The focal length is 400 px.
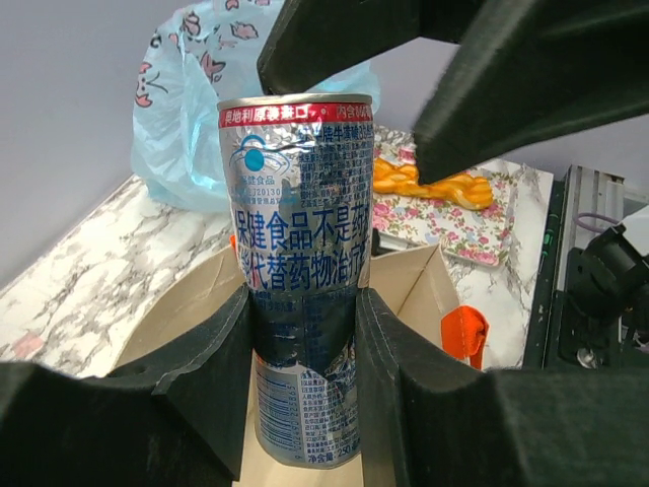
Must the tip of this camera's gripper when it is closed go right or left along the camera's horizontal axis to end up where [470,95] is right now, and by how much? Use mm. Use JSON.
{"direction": "right", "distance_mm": 36}

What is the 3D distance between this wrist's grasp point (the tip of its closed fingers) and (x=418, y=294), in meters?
0.219

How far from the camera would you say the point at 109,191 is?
70.1 centimetres

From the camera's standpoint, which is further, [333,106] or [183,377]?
[333,106]

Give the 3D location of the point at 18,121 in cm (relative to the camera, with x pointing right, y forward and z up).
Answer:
(-40.7, 51.7, 16.7)

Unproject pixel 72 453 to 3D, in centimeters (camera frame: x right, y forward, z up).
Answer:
(-2.6, 4.0, -2.1)

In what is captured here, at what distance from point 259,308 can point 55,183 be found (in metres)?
0.625

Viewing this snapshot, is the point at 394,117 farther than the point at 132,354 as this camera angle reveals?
Yes

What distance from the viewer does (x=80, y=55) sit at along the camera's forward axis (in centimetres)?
56.2

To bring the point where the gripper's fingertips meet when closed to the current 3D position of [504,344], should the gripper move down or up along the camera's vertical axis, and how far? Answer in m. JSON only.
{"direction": "down", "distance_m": 0.111}

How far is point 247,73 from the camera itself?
23.68 inches

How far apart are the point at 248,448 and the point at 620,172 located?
2.511ft

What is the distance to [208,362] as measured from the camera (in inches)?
3.13

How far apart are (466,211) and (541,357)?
261 mm

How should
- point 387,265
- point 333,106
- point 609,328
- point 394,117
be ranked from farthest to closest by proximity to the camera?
point 394,117
point 609,328
point 387,265
point 333,106

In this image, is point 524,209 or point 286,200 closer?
point 286,200

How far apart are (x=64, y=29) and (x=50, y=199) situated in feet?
0.790

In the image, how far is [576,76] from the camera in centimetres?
9.5

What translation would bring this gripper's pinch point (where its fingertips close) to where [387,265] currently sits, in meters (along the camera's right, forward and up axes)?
(0.057, 0.182, 0.005)

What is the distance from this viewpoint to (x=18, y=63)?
0.494 metres

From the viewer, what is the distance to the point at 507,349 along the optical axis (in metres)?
0.528

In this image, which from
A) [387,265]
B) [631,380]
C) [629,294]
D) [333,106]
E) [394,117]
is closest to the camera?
[631,380]

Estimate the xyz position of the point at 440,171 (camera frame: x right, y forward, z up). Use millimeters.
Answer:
(25, 89, 17)

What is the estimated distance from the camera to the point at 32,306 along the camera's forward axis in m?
0.562

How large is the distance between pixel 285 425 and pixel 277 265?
0.063 meters

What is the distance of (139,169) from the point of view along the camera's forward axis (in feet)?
1.931

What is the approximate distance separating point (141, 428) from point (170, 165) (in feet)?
1.831
